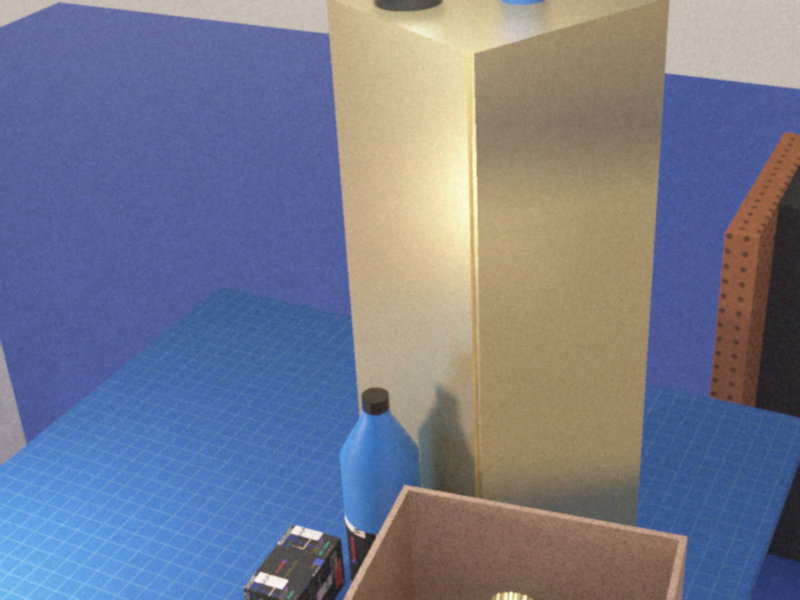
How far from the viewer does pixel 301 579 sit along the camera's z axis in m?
1.409

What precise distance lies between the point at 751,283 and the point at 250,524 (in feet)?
3.825

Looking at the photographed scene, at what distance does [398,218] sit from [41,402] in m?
2.481

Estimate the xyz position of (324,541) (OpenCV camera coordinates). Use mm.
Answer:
(-90, 289, 1463)

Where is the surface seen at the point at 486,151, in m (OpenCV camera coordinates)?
(0.080, -0.137, 1.125)

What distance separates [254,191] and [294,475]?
10.070 ft

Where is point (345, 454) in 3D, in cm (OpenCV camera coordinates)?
(-5.9, 16.9, 133.2)

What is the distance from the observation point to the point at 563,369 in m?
1.315

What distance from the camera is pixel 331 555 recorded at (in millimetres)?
1450

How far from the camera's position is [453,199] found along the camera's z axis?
1.169 meters

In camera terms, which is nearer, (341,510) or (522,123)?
(522,123)

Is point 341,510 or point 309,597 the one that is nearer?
point 309,597

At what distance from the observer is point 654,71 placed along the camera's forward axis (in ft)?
3.978

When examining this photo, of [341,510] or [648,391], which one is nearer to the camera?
[341,510]

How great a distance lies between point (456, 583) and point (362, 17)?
24.35 inches

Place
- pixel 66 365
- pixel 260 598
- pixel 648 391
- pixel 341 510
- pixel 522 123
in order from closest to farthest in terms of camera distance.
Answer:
1. pixel 522 123
2. pixel 260 598
3. pixel 341 510
4. pixel 648 391
5. pixel 66 365

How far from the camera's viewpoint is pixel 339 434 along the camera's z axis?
5.815 feet

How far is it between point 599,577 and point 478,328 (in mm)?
300

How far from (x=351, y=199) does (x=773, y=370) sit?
1.518 metres

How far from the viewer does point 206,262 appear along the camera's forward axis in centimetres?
418.5

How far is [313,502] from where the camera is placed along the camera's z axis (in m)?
1.643

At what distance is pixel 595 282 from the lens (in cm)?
128.8

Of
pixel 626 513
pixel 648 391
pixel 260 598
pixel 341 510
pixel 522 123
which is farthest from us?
pixel 648 391
